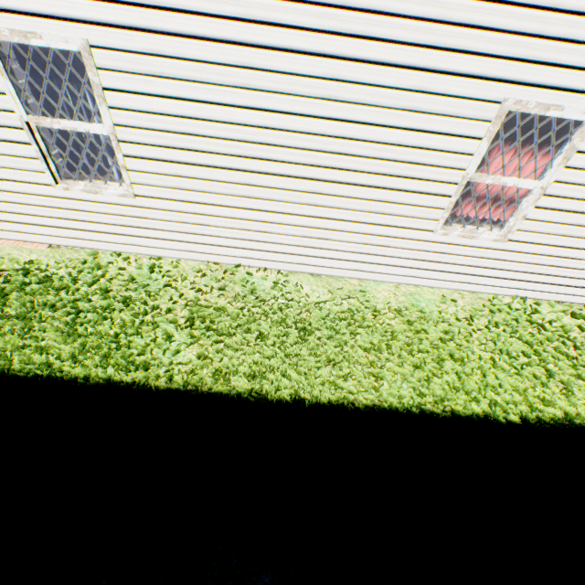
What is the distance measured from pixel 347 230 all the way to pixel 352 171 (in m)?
0.82

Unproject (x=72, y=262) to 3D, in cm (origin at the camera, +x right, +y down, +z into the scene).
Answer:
(-315, -43, 420)

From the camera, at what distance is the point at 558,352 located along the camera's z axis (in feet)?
12.9

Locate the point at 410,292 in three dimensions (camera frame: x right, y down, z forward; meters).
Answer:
(1.84, 0.01, 4.55)

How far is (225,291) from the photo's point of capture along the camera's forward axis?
417 cm

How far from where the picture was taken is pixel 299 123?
3109 mm

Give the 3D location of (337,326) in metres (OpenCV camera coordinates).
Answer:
(0.60, 0.45, 3.88)

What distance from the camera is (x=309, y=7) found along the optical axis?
248cm

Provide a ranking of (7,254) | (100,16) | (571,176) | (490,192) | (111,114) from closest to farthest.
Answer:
(100,16) < (111,114) < (571,176) < (490,192) < (7,254)

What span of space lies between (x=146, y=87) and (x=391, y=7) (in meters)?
2.37

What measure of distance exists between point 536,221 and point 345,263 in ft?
8.11

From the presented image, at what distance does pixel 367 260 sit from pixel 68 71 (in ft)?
13.9

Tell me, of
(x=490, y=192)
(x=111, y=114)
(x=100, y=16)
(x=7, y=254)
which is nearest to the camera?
(x=100, y=16)

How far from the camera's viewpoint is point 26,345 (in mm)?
3117

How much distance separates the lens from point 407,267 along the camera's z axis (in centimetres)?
442

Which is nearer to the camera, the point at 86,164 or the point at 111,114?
the point at 111,114

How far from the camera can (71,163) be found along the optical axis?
13.0 ft

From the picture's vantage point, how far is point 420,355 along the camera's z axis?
3.67 m

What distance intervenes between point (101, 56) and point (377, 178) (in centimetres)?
305

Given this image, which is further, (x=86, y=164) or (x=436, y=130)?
(x=86, y=164)

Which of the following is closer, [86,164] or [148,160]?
[148,160]

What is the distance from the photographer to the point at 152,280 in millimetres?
4168

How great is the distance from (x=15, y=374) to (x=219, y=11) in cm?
385
